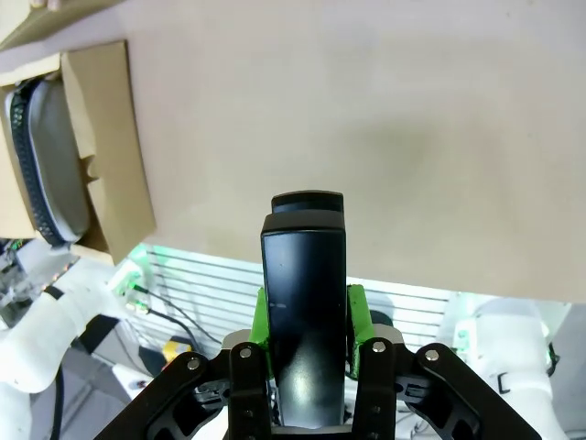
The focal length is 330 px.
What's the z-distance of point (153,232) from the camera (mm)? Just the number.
416
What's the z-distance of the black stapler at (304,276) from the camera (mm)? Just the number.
110
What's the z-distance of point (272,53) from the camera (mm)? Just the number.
263
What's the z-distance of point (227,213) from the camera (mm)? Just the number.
365
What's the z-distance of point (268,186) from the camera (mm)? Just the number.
333
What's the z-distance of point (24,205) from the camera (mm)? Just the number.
362
